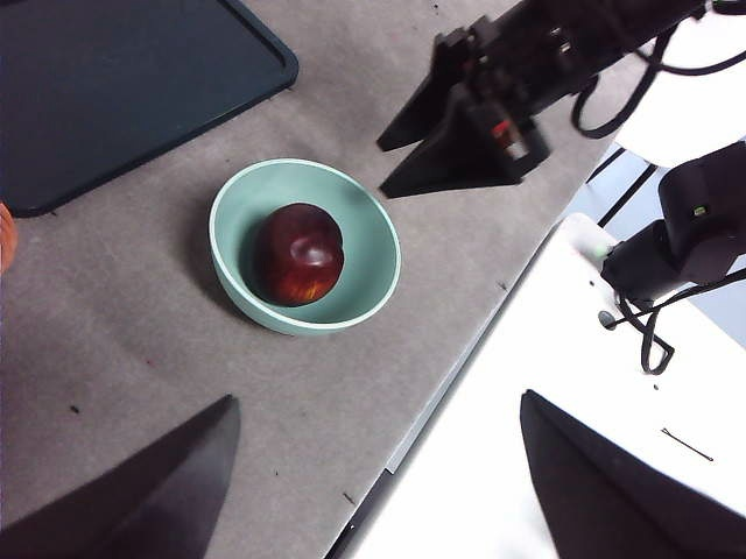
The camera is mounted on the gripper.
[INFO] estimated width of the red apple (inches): 2.2
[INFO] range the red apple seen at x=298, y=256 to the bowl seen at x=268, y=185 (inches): 2.7
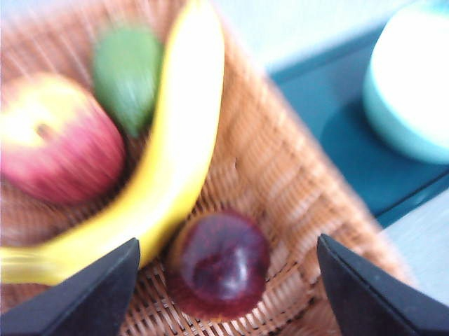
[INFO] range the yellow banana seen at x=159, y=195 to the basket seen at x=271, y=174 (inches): 3.1
